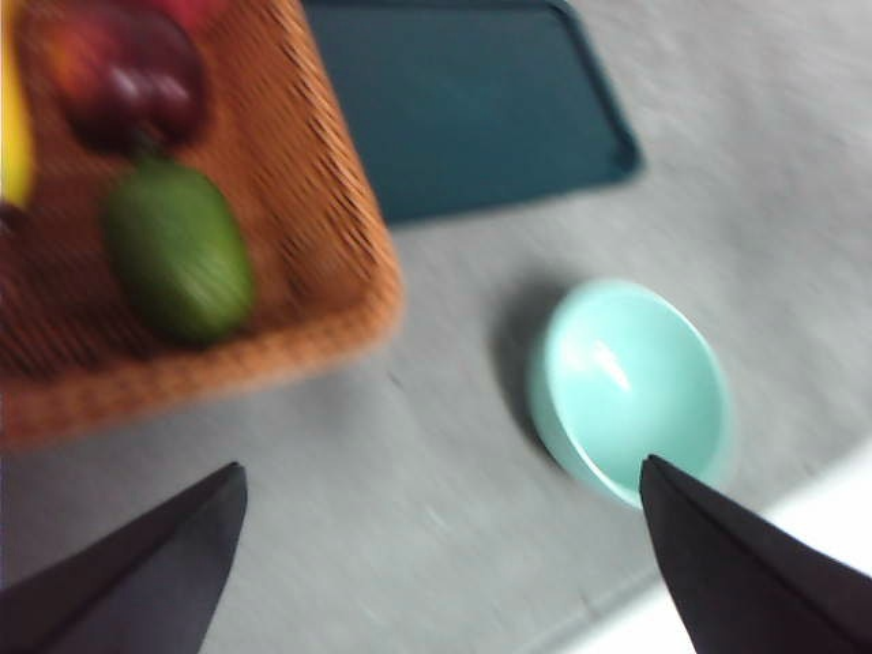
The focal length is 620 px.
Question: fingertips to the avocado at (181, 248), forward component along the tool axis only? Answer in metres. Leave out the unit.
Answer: 0.136

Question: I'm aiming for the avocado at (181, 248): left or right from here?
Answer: left

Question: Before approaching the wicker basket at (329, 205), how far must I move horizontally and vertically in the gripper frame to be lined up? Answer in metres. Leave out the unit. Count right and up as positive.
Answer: (-0.058, 0.022)

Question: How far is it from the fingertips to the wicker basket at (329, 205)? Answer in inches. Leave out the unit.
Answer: 8.1

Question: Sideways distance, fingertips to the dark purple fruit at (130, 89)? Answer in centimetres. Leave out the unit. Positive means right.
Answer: -13.4

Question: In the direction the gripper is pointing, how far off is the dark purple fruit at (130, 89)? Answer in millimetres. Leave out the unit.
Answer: 175

